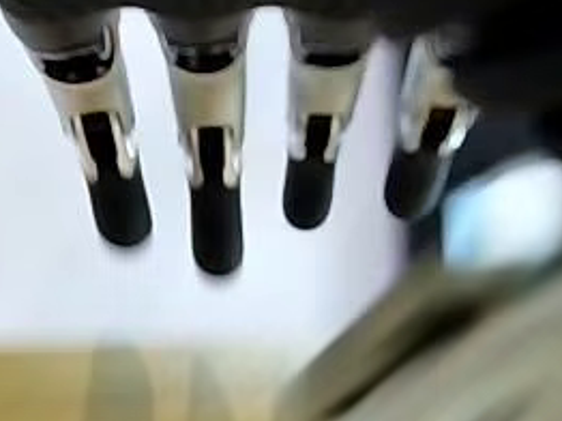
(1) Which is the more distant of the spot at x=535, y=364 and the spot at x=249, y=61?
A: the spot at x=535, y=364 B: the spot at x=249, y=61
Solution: B
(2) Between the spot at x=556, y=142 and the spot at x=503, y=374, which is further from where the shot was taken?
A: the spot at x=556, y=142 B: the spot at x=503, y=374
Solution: B
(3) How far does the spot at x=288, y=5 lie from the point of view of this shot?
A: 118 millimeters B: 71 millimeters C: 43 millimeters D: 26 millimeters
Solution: B
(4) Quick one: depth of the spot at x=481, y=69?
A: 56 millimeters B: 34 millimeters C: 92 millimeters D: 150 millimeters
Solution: A
